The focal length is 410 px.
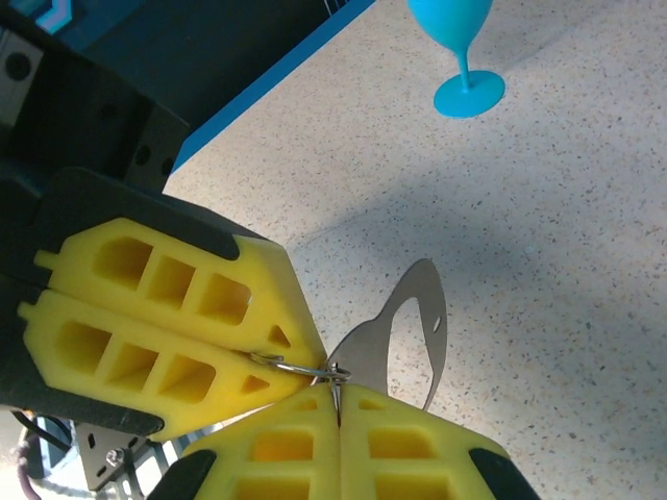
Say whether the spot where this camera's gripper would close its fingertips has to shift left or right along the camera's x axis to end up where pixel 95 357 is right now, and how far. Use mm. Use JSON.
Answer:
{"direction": "left", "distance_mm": 55}

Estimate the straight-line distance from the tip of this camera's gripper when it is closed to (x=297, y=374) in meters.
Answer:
0.013

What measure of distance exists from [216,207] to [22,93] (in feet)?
1.387

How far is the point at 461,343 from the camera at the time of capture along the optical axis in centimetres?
30.5

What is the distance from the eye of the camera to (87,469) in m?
0.360

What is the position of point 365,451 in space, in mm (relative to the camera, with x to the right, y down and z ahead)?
(5, 31, 63)

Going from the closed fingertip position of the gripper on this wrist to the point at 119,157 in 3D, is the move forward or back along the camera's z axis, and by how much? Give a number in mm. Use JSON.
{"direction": "forward", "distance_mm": 28}

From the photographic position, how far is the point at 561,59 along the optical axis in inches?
16.57

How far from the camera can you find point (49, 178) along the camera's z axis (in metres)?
0.086

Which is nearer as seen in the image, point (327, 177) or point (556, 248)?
point (556, 248)

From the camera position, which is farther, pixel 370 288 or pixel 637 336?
pixel 370 288

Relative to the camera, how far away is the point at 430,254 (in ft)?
1.166

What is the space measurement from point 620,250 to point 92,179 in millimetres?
336

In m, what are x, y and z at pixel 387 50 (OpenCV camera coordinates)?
(0.071, -0.278, 0.553)

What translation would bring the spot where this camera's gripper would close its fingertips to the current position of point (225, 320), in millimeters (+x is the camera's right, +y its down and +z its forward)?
(-26, -19, 0)

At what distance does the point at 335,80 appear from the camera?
56.3 cm

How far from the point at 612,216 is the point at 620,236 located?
2.0 centimetres

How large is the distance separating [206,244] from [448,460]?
0.062 m

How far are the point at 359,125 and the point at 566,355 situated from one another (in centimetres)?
33.6

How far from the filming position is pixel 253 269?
0.092 meters

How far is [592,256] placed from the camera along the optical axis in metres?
0.302

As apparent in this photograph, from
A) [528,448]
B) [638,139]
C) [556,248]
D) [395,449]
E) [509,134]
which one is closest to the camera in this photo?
[395,449]

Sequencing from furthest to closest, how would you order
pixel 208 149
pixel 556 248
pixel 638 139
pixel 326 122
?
pixel 208 149
pixel 326 122
pixel 638 139
pixel 556 248

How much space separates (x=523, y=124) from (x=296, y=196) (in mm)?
245

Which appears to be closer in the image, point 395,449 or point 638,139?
point 395,449

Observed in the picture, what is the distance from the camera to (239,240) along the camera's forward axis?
0.090 meters

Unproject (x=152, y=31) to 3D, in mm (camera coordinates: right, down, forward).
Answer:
(-249, -304, 551)
